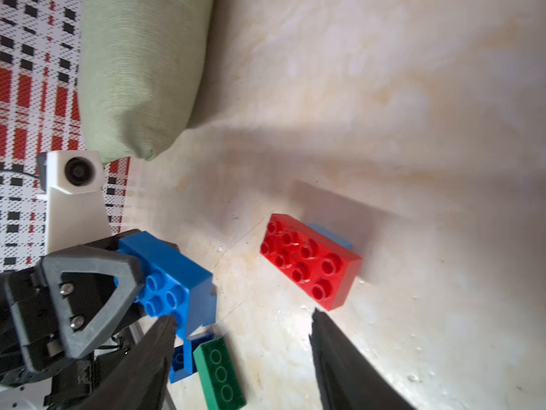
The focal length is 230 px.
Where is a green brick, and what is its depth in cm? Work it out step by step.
Location: (220, 385)
Endpoints: (201, 382), (234, 371)
Size in the image = sqrt((234 - 201)^2 + (382 - 371)^2) = 35 px
Physical size: about 3.5 cm
Distance = focal length * physical size / size in the image = 230 * 3.5 / 35 = 23.0 cm
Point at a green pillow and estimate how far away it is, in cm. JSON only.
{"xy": [143, 47], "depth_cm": 23.1}
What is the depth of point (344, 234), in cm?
16.9
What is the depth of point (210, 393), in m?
0.227
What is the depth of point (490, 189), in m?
0.114
